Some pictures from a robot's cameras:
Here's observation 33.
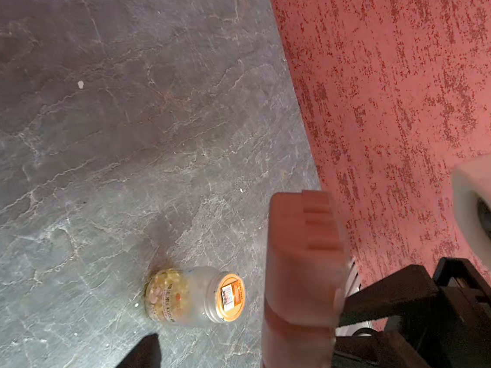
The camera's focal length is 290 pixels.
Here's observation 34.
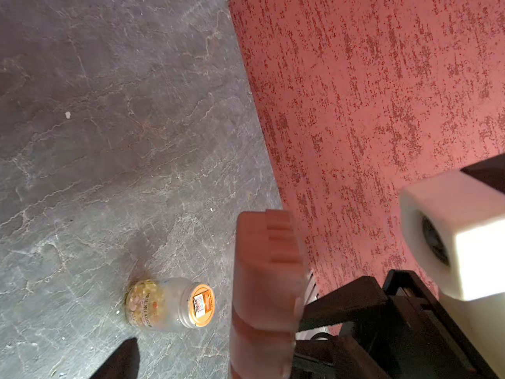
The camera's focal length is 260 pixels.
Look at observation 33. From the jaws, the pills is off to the left as seen in the photo.
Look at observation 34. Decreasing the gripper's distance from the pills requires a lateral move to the left.
